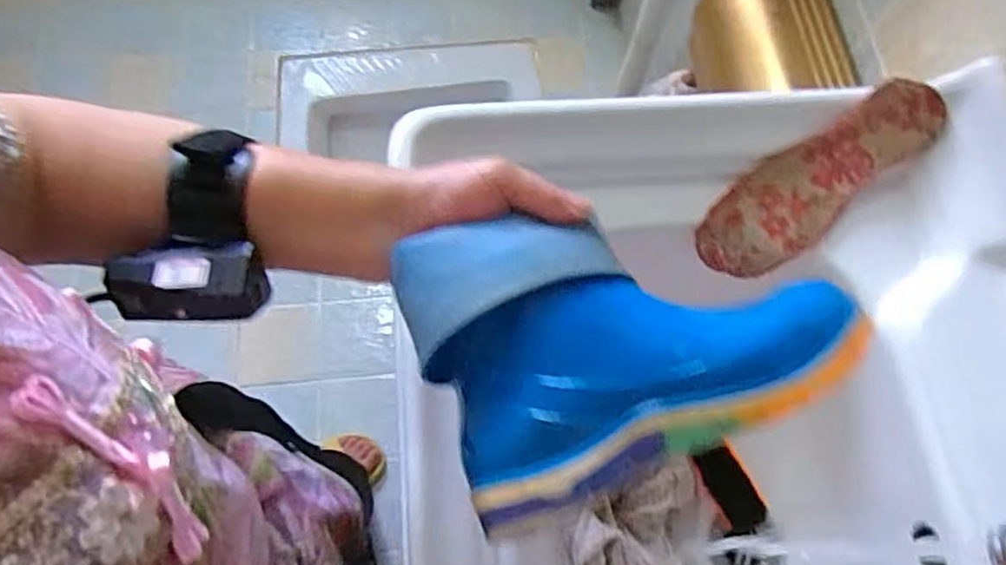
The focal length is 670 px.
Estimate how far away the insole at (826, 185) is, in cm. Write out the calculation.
Endpoints: (704, 265), (937, 91)
Real size ≈ 23.0 cm
Apparent size = sqrt((937 - 704)^2 + (265 - 91)^2) = 291 px
Distance from the camera = focal length * real size / apparent size = 670 * 23.0 / 291 = 53.0 cm
